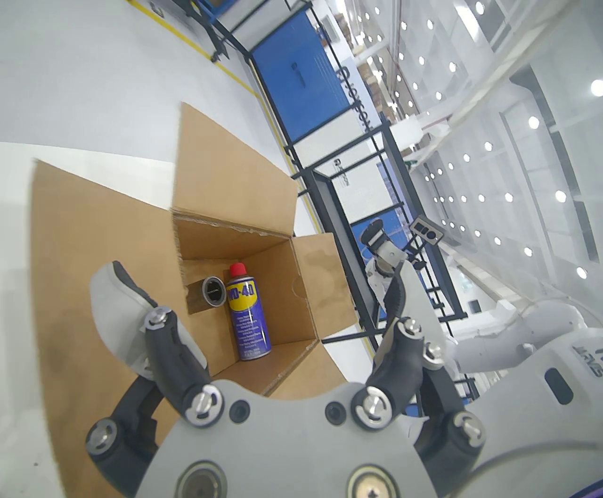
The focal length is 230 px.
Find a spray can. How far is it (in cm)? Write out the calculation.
Location: (250, 327)
Endpoints: (230, 314), (261, 307)
Size in the image = √((261 - 230)² + (314 - 307)²) = 32 px
True size ≈ 6.3 cm
Distance = focal length × true size / size in the image = 230 × 6.3 / 32 = 45.3 cm
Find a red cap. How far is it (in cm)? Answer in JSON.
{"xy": [237, 270], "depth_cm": 48.0}
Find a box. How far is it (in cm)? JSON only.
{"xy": [233, 206], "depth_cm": 31.9}
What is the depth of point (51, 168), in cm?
12.9
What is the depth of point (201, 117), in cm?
25.7
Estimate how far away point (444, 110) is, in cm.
404.4
